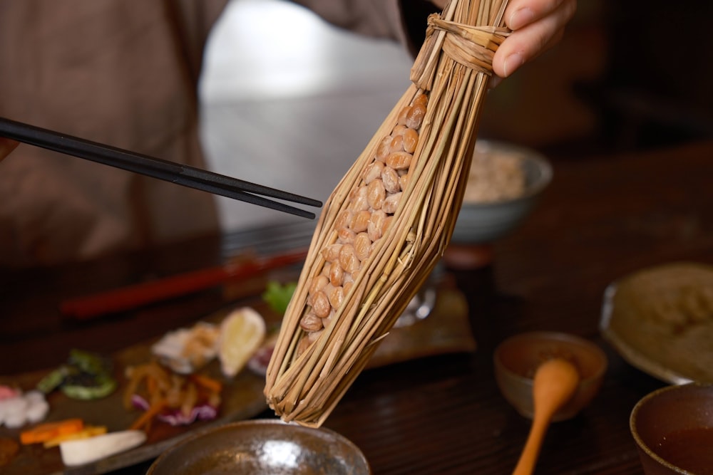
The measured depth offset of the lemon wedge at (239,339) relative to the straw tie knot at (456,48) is 20.0 cm.
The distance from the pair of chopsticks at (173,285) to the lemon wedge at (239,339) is 11.2 cm.
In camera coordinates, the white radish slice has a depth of 63.7 cm.
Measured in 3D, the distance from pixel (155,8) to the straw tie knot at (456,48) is 42.9 cm.
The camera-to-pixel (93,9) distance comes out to 88.9 cm.
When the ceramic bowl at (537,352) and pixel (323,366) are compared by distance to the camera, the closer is pixel (323,366).
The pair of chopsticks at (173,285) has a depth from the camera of 83.0 cm.
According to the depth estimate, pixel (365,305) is 54.3 cm from the camera.
